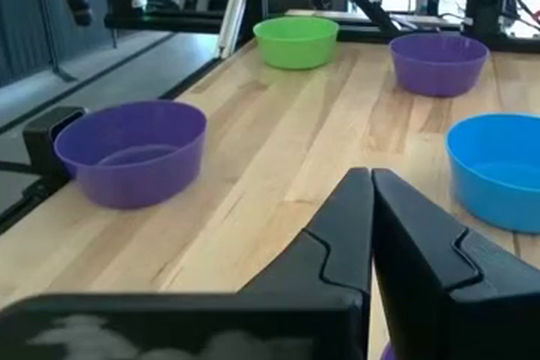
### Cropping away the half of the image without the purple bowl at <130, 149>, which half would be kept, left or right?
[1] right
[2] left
2

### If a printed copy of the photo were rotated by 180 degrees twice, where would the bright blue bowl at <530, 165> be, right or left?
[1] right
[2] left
1

